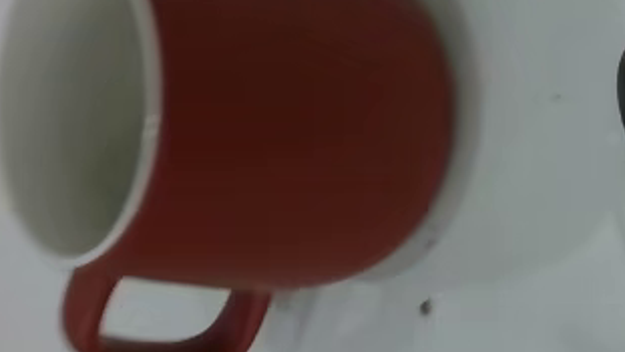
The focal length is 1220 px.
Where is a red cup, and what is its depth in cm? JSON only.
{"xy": [230, 99], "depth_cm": 26.2}
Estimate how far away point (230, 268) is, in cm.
28.7
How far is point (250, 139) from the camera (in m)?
0.267
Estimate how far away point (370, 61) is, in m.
0.292
